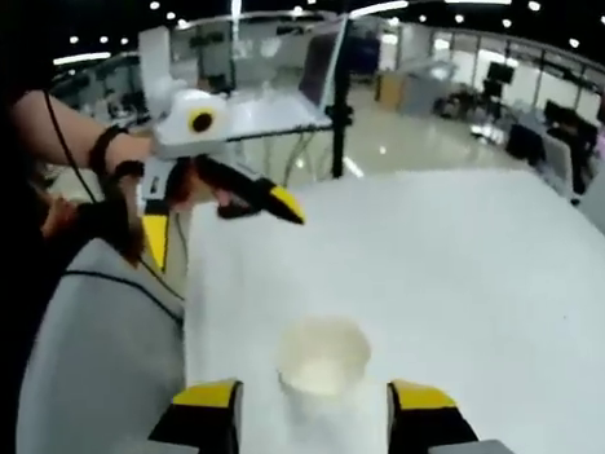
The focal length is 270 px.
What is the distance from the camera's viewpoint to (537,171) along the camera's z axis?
9.284 feet

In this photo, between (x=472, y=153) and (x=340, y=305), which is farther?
(x=472, y=153)

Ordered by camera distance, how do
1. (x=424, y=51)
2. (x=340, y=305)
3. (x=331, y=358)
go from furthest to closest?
(x=424, y=51), (x=340, y=305), (x=331, y=358)

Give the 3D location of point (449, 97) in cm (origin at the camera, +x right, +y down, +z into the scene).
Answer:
(267.5, -252.3, 421.7)

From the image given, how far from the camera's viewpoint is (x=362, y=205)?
56.4 cm

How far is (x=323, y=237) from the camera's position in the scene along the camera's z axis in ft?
1.57

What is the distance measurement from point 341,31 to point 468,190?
503 mm

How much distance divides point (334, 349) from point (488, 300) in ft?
0.99

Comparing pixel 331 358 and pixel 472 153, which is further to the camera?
pixel 472 153

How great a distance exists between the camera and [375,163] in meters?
2.86

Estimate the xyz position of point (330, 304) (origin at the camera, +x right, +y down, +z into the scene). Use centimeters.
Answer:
(3.8, 10.4, 35.9)

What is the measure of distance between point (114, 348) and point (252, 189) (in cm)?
23.2

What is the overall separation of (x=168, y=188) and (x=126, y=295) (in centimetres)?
15.0

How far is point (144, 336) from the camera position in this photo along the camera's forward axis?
27.2 cm

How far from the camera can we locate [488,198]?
0.61 metres

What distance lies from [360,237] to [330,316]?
0.582 feet

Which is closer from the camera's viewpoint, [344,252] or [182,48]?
[344,252]

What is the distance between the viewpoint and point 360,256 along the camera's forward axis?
43.6cm

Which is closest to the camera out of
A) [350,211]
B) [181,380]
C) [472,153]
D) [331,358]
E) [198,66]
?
[331,358]

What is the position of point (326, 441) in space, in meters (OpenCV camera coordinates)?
(0.023, 0.211, 0.211)

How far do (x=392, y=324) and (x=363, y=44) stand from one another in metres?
5.91

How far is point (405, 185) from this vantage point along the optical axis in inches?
25.19

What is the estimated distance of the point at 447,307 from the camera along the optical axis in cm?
34.4
